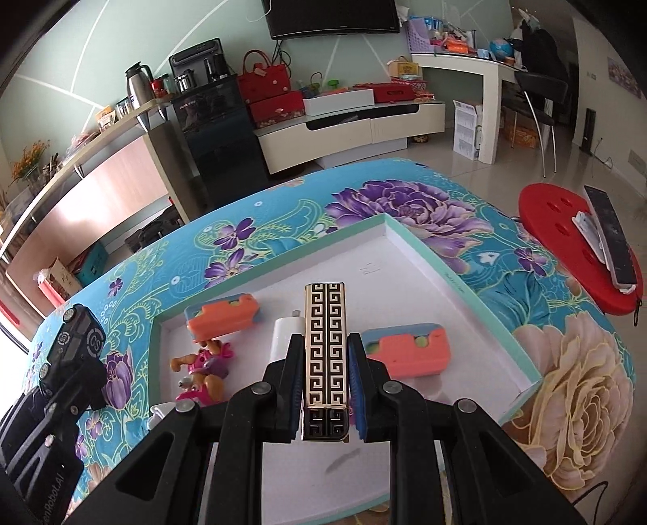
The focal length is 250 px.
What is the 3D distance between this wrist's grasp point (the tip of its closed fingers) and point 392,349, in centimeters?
6.6

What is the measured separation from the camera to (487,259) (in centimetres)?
22.4

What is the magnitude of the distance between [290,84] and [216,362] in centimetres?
162.2

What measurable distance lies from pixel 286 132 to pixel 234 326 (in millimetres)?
1198

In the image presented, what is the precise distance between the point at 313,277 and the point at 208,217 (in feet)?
0.82

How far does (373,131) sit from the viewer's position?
1.27 m

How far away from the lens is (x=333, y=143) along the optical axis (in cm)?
124.1

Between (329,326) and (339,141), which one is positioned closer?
(329,326)

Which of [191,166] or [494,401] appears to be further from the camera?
[191,166]

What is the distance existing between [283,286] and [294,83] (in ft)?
5.07

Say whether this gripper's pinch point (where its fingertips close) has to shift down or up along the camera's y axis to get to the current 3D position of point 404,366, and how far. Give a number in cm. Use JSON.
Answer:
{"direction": "down", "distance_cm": 2.6}

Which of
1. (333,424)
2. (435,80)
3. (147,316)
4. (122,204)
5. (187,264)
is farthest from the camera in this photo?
(435,80)

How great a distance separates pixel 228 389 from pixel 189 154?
150.2 centimetres

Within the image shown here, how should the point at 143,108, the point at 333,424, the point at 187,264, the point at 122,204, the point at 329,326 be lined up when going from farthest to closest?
the point at 122,204, the point at 143,108, the point at 187,264, the point at 329,326, the point at 333,424

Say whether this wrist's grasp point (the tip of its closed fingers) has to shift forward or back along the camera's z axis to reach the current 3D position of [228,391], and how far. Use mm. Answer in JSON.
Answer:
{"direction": "forward", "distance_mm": 61}

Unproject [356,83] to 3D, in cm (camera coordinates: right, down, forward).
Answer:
(23.8, -135.7, 132.5)

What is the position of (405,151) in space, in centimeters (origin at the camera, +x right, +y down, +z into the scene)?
(57.1, -86.8, 147.1)

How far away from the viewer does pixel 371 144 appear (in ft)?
4.50

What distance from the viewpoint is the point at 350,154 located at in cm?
137.7

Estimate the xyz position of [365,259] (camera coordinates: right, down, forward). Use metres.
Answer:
(0.046, -0.019, 0.262)

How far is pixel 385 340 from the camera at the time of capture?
0.18m

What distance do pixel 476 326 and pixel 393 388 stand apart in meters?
0.15

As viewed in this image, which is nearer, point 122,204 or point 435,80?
point 122,204

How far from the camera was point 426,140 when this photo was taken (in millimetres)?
1552

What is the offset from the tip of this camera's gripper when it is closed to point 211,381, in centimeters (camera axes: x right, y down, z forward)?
(-8.7, 4.4, 3.8)

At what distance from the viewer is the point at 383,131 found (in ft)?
4.24

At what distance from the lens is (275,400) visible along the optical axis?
7.7 cm
